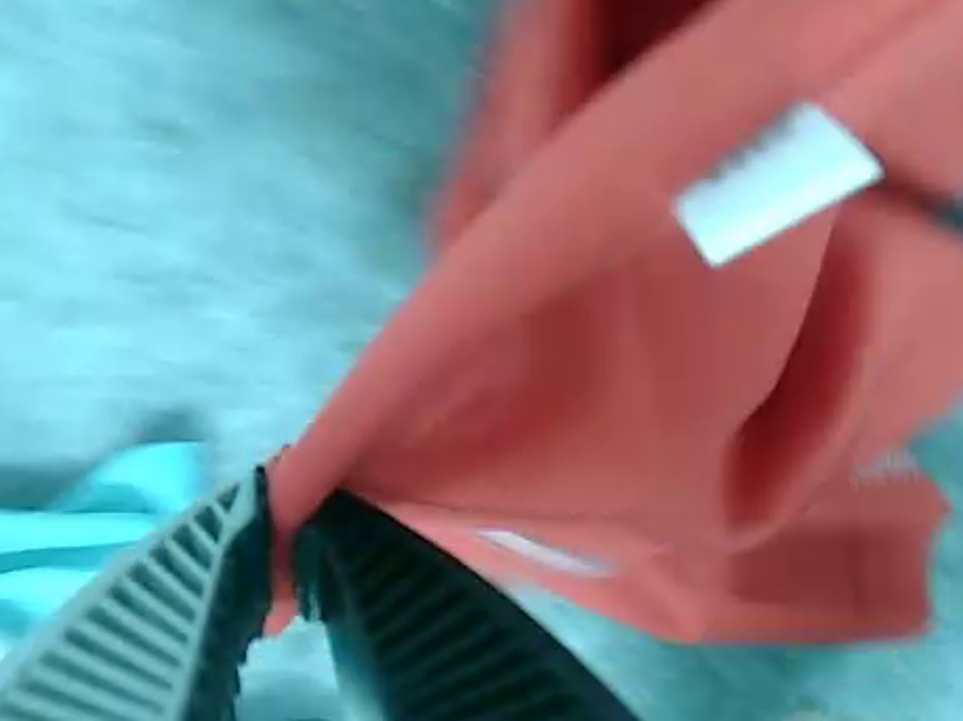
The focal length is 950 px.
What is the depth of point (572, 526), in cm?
21.7
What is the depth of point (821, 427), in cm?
21.3
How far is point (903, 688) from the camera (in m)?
0.233
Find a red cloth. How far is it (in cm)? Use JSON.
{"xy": [678, 421], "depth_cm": 21.6}
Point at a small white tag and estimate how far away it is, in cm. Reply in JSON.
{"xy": [804, 162], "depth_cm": 19.5}
